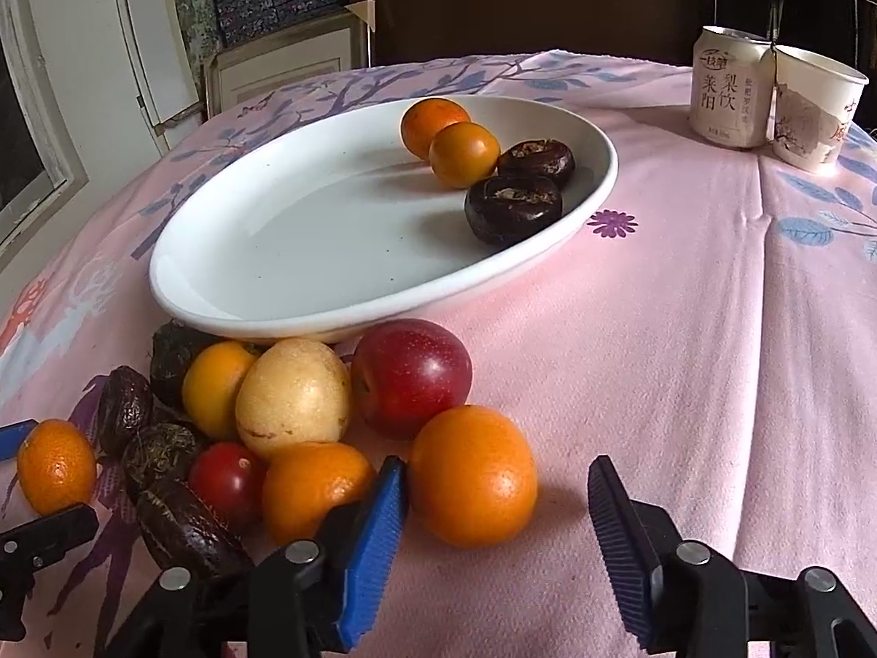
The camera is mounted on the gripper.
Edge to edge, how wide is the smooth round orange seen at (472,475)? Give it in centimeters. Maybe 3.4 cm.
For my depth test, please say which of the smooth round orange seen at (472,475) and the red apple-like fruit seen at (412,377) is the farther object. The red apple-like fruit is the more distant one.
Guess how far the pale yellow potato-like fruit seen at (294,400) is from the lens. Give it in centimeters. Somewhere near 12.2 cm.
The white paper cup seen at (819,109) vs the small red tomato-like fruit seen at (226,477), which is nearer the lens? The small red tomato-like fruit is nearer.
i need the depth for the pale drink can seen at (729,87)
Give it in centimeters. Depth: 24.7 cm.
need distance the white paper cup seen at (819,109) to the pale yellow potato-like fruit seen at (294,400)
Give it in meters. Roughly 0.341 m.
